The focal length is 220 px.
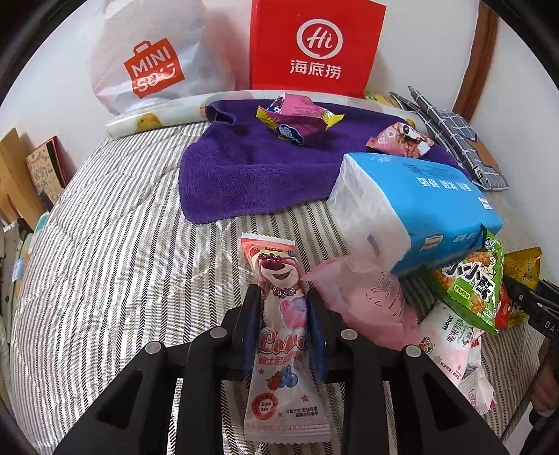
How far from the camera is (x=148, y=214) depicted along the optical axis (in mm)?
161

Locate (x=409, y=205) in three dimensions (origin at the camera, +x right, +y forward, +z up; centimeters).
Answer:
(7.1, 10.6, 1.8)

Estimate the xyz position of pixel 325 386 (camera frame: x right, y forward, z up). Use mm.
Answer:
(22, 94, -79)

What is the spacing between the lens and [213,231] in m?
0.156

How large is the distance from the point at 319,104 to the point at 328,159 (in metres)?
0.142

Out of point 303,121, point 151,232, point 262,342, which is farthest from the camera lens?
point 303,121

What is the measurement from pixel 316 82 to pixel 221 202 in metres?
0.330

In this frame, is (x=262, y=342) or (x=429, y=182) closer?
(x=262, y=342)

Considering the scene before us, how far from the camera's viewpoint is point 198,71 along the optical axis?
242mm

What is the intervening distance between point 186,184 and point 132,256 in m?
0.069

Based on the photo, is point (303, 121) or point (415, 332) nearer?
point (415, 332)

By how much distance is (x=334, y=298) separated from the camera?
0.381ft

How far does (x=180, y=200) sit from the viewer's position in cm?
15.3

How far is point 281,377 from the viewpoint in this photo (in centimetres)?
8.2

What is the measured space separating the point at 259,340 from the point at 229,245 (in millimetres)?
77

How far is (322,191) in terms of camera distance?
0.172 m

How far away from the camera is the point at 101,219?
153 mm
